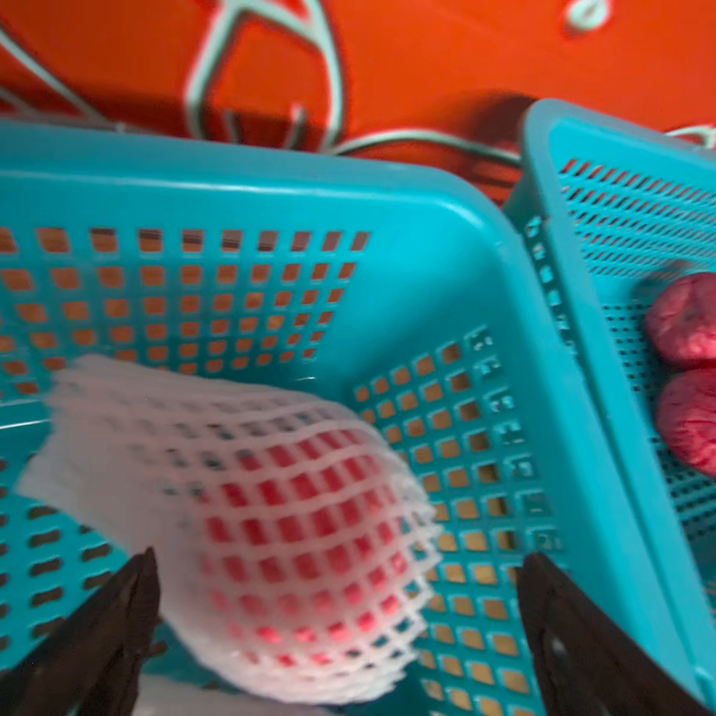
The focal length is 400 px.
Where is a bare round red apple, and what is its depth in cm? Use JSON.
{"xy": [707, 329], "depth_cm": 28.6}
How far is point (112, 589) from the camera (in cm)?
7.9
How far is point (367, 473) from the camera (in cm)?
12.5
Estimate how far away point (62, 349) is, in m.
0.143
